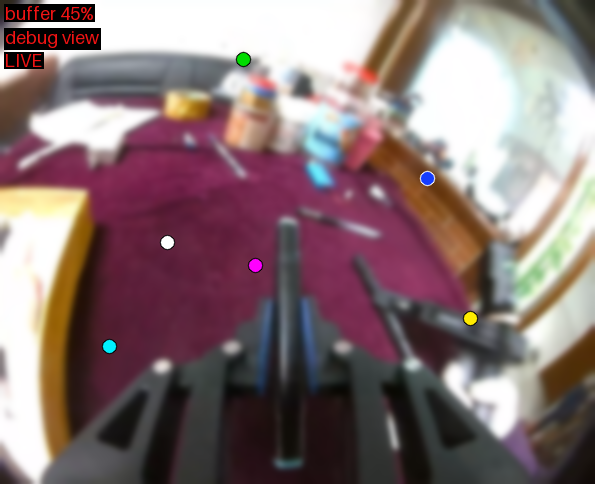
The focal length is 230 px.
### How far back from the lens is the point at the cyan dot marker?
0.117 m

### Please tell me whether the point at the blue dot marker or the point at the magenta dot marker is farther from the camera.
the point at the blue dot marker

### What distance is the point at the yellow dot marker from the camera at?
0.133 m

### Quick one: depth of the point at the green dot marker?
1.119 m

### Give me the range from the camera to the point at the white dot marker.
0.200 m

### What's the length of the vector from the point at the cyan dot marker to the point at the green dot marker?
1.637 m

